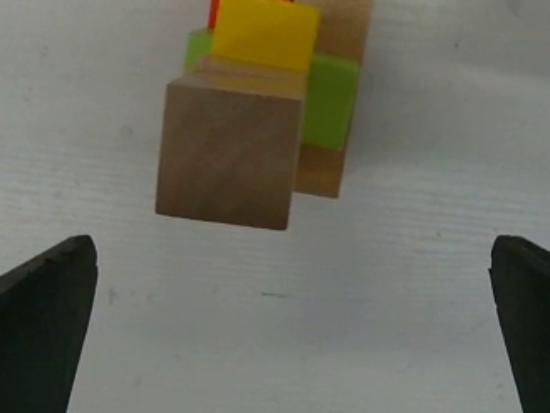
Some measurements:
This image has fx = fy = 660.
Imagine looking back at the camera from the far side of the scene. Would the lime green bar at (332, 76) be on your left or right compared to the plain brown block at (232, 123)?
left

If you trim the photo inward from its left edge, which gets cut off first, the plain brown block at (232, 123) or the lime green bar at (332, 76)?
the plain brown block

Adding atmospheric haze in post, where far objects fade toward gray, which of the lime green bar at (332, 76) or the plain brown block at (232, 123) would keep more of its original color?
the plain brown block

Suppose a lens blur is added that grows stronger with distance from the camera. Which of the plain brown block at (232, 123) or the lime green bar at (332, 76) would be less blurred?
the plain brown block

